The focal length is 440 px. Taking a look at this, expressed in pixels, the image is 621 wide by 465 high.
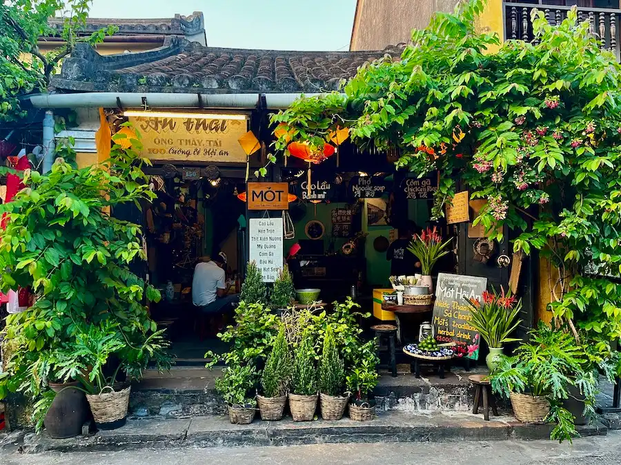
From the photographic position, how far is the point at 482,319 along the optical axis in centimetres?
585

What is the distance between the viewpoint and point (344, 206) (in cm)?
1321

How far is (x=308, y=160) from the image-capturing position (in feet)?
22.0

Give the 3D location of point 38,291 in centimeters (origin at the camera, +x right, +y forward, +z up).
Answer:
(-329, 533, -72)

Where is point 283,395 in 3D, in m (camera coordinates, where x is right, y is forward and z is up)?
(-0.33, 5.42, -2.01)

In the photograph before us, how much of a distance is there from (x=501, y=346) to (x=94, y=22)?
46.5ft

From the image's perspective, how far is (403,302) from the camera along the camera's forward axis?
7039 millimetres

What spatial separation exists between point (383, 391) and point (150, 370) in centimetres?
344

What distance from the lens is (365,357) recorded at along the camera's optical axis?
220 inches

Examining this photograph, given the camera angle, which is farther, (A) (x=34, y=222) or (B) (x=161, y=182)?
(B) (x=161, y=182)

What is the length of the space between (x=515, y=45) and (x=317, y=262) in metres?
8.61

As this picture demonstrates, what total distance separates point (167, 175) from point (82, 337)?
303 cm

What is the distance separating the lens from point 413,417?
219 inches

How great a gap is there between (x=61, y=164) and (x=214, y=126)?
2420 millimetres

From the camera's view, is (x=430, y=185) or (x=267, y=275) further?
(x=430, y=185)

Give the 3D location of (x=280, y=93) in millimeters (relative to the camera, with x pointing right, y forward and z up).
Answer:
(-419, 6133, 1945)

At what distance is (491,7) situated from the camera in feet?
22.2

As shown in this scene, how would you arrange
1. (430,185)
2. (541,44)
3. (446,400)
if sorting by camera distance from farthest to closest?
(430,185), (446,400), (541,44)

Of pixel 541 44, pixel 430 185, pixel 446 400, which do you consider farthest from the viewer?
pixel 430 185

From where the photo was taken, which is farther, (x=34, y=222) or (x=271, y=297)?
(x=271, y=297)

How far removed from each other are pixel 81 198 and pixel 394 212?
7445mm

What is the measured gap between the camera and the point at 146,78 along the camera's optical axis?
6117 millimetres

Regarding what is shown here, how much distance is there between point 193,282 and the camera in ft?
28.5
